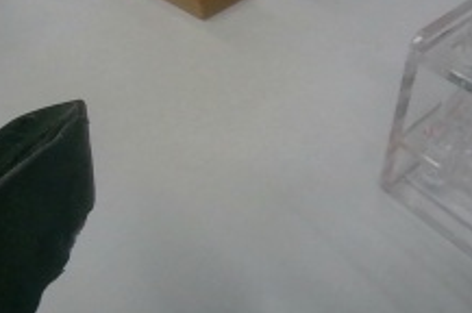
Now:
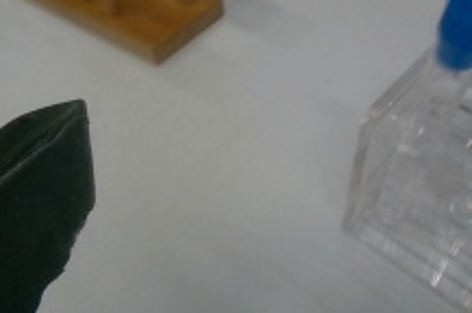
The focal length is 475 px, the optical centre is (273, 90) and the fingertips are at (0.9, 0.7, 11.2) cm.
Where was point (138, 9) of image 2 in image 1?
out of view
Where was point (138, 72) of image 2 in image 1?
[184, 26]
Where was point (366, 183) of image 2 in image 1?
[407, 134]
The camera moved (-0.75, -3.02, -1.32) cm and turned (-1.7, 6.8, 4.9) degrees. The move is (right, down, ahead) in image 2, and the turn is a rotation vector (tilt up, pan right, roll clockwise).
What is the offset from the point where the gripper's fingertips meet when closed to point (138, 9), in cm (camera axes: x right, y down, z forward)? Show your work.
In image 1: out of view, so can't triangulate
Depth by eye: about 30.7 cm
Right of the camera = (x - centre x) * depth / focal length = (138 - 273) * 30.7 / 475 = -8.7 cm
Down from the camera = (y - centre y) * depth / focal length = (9 - 90) * 30.7 / 475 = -5.2 cm
From the fingertips = (right, down, depth) - fingertips = (-8.7, -5.2, 30.7) - (0.9, 0.7, 11.2) = (-9.6, -5.9, 19.5) cm
Between the fingers? no
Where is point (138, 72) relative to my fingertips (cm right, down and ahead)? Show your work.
In image 1: (184, 26)
Lens distortion: small
Corrected for the turn = (184, 26) rotated by (1.7, -6.8, -4.9) degrees = (118, 20)
Shift in y = 20 - 72 = -52 px
Pixels from centre = 20 - 90 = -70 px
Depth = (focal length * move down - pixels from centre * move ahead) / shift = (475 * (-3.02) - (-70) * (-1.32)) / (-52) = (-1434.5 - 92.4) / (-52) = -1526.9 / (-52) = 29.4 cm
Right of the camera = (x - centre x) * depth / focal length = (138 - 273) * 29.4 / 475 = -8.4 cm
Down from the camera = (y - centre y) * depth / focal length = (72 - 90) * 29.4 / 475 = -1.1 cm
From the fingertips = (right, down, depth) - fingertips = (-8.4, -1.1, 29.4) - (0.9, 0.7, 11.2) = (-9.3, -1.8, 18.2) cm
Between the fingers? no
